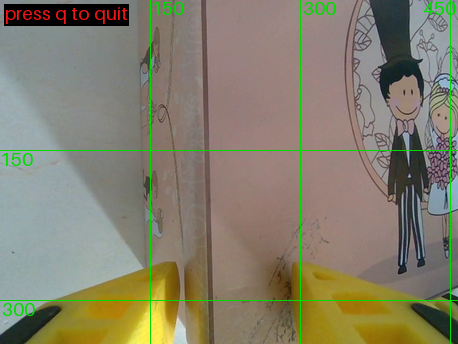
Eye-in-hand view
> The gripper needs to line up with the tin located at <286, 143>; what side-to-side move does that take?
0.7 inches to the right.
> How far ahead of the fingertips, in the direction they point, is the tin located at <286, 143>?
0.8 inches.
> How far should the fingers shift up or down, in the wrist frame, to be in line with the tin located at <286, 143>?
1.5 inches up.
